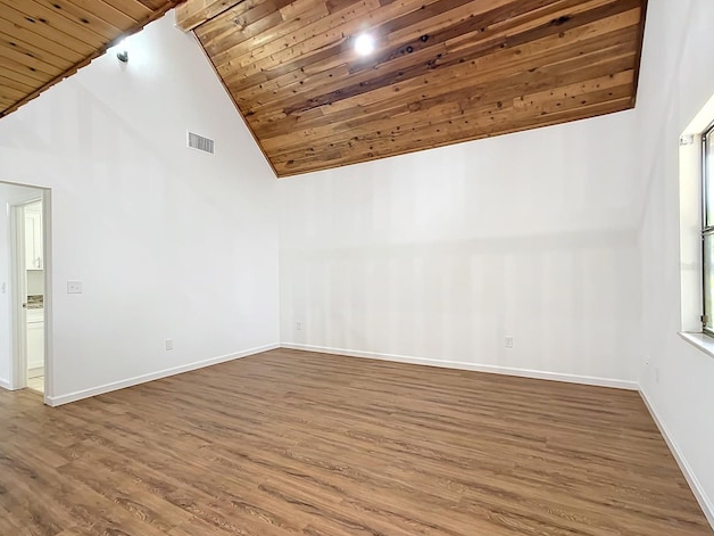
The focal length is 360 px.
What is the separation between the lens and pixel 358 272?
543 centimetres

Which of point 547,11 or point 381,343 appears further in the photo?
point 381,343

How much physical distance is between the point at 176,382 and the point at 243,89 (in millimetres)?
3946

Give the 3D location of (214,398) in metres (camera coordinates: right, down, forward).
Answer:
(-1.44, 1.32, 3.67)

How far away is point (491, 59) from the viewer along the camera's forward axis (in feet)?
11.6

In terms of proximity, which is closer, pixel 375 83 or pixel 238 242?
pixel 375 83

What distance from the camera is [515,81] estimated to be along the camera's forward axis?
3683mm

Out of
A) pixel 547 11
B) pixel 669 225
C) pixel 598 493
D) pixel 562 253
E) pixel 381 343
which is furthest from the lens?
pixel 381 343

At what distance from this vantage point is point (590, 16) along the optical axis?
120 inches

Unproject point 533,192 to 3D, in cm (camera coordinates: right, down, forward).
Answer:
(203, -86, 417)

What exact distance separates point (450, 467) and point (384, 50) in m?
3.86

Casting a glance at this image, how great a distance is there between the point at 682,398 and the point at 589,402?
128 centimetres

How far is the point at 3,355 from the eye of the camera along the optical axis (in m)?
4.21

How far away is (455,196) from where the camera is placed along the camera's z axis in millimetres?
4632

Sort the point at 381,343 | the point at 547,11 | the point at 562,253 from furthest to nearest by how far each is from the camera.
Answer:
the point at 381,343 > the point at 562,253 > the point at 547,11

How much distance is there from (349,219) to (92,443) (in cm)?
391

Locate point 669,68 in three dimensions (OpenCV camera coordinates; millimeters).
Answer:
(2080, -1326, 2410)

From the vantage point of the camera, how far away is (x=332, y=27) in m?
3.79

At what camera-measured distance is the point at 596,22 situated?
3.06m

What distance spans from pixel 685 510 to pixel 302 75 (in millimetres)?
5015

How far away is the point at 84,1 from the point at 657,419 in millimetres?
4285

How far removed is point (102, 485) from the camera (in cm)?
219

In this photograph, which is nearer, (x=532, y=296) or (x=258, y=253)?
(x=532, y=296)
